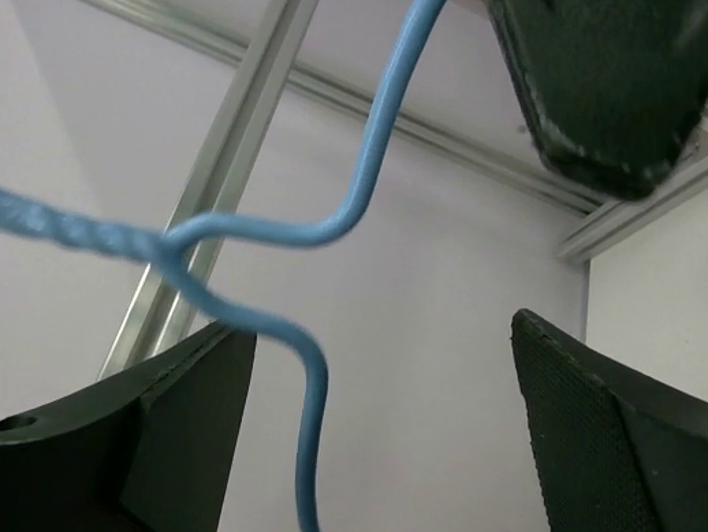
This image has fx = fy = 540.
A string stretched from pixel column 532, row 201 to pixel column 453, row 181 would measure 13.9 centimeters.
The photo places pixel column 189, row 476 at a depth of 10.4 centimeters.
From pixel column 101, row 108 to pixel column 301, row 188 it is 26.3 centimeters.
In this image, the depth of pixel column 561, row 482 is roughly 10.9 centimeters.
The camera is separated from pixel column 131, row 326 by 27.0 centimeters.
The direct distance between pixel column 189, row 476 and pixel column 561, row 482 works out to 7.5 centimeters.
